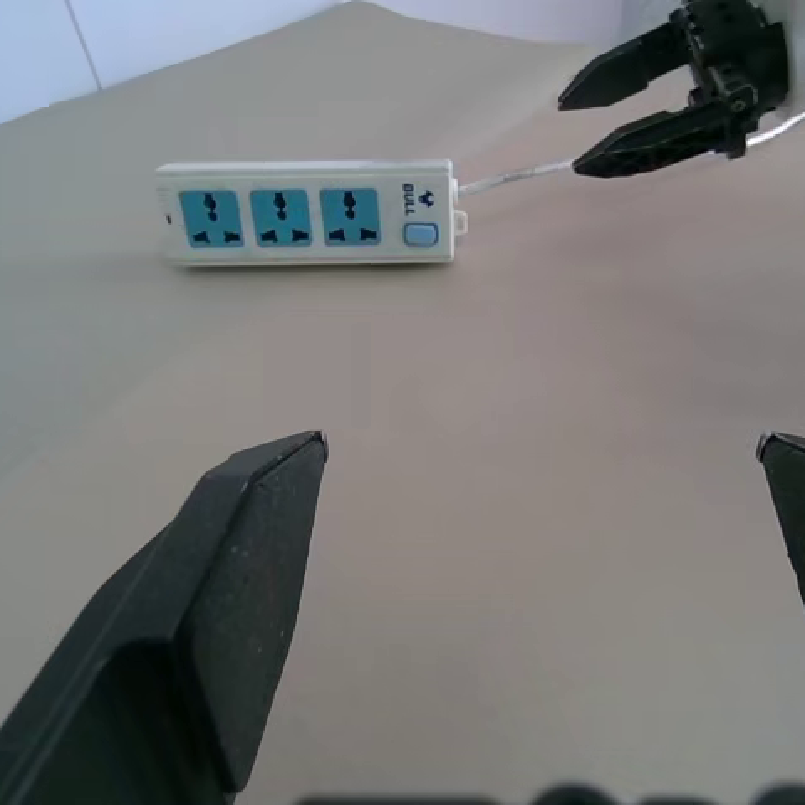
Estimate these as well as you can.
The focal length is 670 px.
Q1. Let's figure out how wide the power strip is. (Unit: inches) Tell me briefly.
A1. Probably around 2.2 inches.

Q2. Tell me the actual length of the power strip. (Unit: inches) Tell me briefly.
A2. 6.5 inches, roughly.

